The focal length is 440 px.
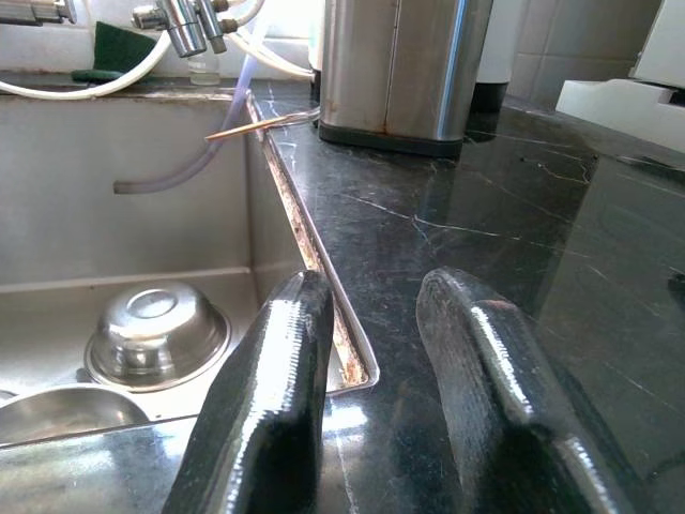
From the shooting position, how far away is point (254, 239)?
0.493 metres

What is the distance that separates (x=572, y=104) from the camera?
54.3cm

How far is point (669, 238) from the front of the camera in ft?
0.724

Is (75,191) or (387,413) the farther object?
(75,191)

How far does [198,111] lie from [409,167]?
28.4cm

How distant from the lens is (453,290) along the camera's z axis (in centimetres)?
8.4

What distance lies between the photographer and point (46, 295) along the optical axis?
0.507 meters

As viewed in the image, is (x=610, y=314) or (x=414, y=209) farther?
(x=414, y=209)

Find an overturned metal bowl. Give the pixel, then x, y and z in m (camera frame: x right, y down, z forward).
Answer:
(156, 333), at (-0.190, 0.079, 0.431)

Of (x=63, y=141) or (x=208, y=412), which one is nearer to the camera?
(x=208, y=412)

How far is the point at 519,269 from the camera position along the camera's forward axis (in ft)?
0.590

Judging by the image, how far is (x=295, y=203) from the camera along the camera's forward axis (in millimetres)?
228

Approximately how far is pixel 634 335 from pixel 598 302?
20 mm

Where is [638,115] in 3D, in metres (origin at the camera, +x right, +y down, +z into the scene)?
(0.316, -0.152, 0.466)

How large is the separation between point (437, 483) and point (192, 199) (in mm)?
476

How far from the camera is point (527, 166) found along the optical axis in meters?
0.309

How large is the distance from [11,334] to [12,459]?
0.468m

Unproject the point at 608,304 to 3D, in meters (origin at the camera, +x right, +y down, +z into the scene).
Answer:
(0.100, 0.019, 0.163)
